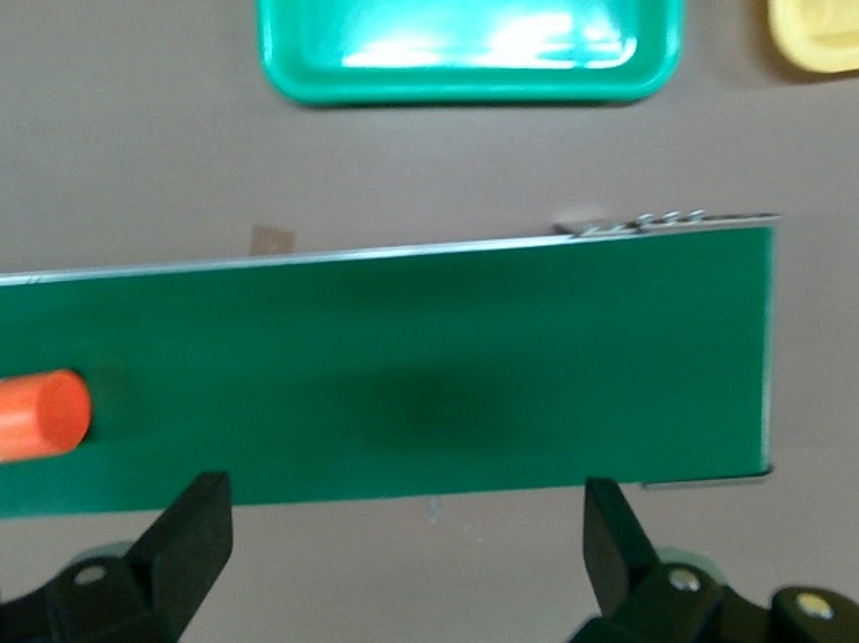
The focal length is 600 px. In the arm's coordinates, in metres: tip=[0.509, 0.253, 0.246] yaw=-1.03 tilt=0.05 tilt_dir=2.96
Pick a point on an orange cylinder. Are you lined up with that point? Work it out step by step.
Orange cylinder: at (33, 417)
Spot straight below the gripper: (440, 330)
Error right in the picture: about -0.221 m
Error up in the picture: about -0.039 m
Picture right, in the arm's axes = (cos(yaw), sin(yaw)) = (cos(-1.03), sin(-1.03)) = (0.515, -0.857)
Picture up, in the arm's axes = (-sin(yaw), cos(yaw)) = (0.857, 0.515)
Move = error right * picture right + error up * picture up = -0.221 * (0.515, -0.857) + (-0.039) * (0.857, 0.515) = (-0.147, 0.169) m
Goal = tip + move = (0.509, 0.253) + (-0.147, 0.169) = (0.362, 0.422) m
Distance to move = sqrt((-0.147)^2 + 0.169^2) = 0.224 m
Lined up (within 0.02 m)? 0.224 >= 0.02, so no
